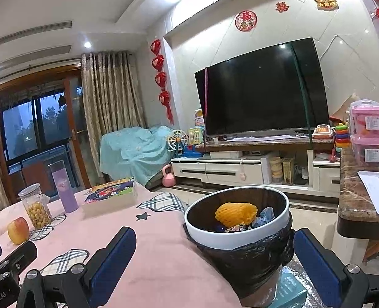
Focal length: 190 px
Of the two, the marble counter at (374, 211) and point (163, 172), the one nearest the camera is the marble counter at (374, 211).
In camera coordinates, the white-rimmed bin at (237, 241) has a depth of 24.6 cm.
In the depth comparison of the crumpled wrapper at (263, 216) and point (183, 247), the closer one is point (183, 247).
